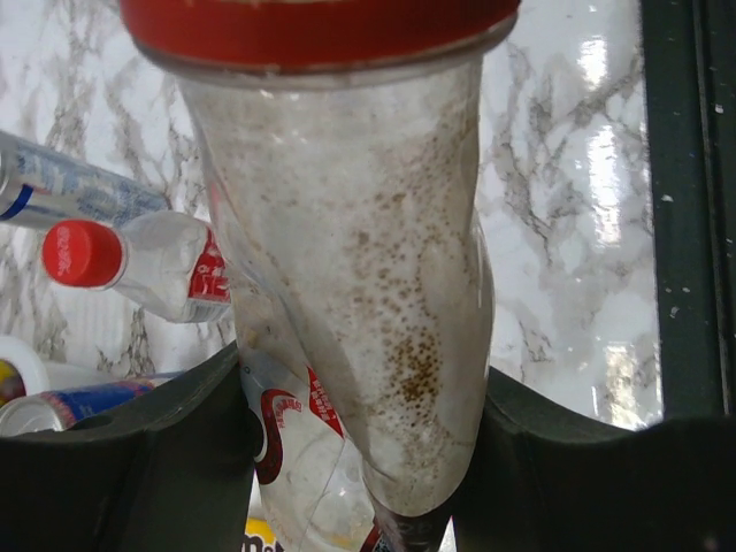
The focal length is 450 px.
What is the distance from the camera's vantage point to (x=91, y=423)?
7.4cm

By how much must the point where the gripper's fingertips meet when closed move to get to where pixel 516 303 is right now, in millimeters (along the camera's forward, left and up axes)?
(144, -101, 5)

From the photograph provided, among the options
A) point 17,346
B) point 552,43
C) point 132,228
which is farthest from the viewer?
point 552,43

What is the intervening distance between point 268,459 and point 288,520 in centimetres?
1.5

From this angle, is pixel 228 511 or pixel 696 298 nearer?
pixel 228 511

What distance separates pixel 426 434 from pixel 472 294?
24mm

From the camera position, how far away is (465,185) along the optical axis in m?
0.063

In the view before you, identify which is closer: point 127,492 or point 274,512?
point 127,492

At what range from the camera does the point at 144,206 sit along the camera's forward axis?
1.109 ft

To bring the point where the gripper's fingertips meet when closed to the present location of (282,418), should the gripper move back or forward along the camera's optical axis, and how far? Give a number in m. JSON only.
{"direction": "back", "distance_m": 0.049}

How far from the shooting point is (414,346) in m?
0.066

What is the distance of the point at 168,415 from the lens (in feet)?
0.261

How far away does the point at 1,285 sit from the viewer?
0.413 meters

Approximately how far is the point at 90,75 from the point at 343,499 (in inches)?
18.16

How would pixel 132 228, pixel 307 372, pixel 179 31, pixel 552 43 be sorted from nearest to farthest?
pixel 179 31, pixel 307 372, pixel 132 228, pixel 552 43

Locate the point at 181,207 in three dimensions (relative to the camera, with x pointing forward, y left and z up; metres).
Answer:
(0.368, 0.156, 0.061)

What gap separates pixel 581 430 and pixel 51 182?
1.013 feet

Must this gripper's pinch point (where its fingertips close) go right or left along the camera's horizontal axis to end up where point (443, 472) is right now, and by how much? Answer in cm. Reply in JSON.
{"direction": "right", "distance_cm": 1.9}

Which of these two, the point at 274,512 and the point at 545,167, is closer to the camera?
the point at 274,512

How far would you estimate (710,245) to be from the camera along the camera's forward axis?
27.1cm

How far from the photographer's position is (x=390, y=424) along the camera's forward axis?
7.0 centimetres

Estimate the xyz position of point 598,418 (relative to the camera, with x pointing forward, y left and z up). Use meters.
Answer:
(0.275, -0.140, -0.084)

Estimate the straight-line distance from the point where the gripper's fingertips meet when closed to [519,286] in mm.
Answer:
178

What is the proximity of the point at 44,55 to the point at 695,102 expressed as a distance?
0.543 meters

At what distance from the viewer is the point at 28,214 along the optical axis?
0.865 feet

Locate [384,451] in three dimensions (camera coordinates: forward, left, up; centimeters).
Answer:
(7.2, -0.2, -2.7)

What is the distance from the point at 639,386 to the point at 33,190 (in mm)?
376
